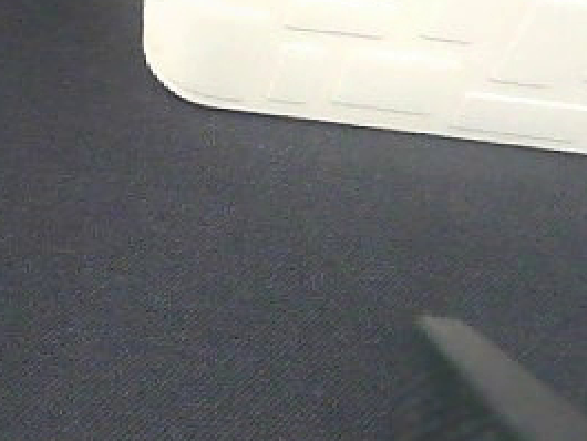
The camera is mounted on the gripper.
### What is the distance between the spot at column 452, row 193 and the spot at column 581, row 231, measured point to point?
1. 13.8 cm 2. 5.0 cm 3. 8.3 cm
2. 5.0 cm

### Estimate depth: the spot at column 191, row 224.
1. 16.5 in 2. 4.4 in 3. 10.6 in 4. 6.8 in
1. 16.5 in

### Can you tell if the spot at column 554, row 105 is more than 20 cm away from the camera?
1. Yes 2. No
1. Yes

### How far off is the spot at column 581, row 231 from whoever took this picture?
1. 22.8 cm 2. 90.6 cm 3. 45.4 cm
3. 45.4 cm

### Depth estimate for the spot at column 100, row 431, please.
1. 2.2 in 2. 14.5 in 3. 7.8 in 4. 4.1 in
2. 14.5 in

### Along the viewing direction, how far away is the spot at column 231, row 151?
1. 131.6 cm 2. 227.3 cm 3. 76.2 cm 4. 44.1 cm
4. 44.1 cm

